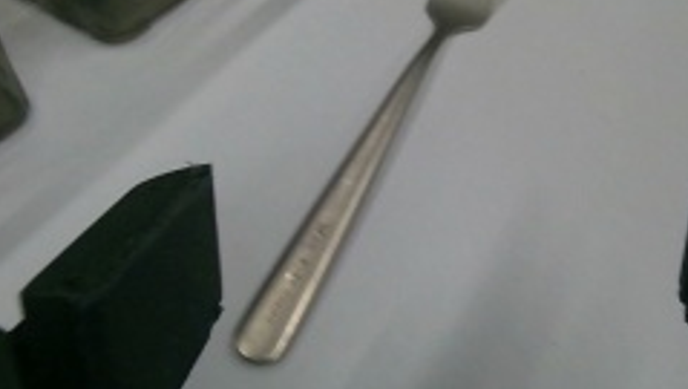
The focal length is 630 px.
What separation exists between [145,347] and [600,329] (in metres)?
0.123

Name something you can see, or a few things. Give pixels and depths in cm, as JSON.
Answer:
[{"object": "fork", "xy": [364, 162], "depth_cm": 18.4}]

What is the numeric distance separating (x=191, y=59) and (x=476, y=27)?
100 millimetres

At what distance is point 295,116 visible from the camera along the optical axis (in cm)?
19.5

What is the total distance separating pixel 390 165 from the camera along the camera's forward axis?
186 millimetres

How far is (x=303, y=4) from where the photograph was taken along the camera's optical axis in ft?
0.741

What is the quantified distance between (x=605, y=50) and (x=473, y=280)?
0.111m

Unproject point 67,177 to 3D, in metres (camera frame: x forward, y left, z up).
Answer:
(0.179, 0.076, 0.005)

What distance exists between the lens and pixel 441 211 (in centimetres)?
17.7

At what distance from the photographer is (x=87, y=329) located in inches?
2.55

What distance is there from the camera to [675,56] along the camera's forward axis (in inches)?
8.62

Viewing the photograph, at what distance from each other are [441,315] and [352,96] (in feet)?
0.257

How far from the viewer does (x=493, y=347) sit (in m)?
0.154

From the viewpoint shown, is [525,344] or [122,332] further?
[525,344]

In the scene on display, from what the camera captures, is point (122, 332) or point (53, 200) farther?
point (53, 200)

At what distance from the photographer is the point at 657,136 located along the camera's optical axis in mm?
196

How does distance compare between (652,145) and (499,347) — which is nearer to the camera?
(499,347)

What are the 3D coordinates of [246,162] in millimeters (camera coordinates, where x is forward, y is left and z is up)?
(184, 28, 9)
